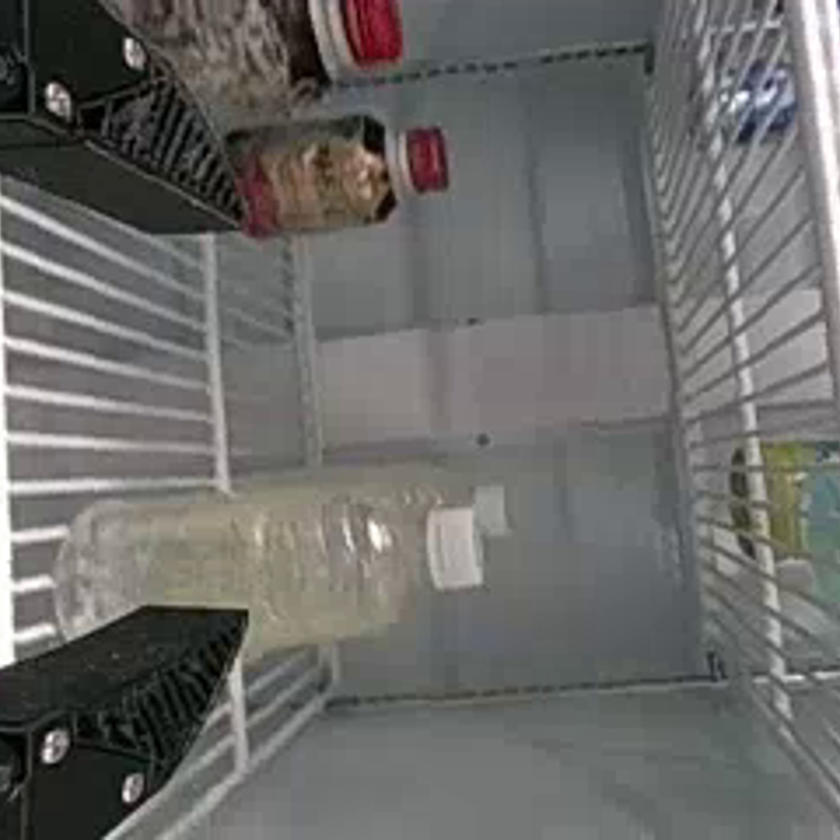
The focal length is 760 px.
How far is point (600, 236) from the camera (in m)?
0.595
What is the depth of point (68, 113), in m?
0.122
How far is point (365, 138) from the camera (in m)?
0.433
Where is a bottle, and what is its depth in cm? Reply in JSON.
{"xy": [327, 169], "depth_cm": 43.2}
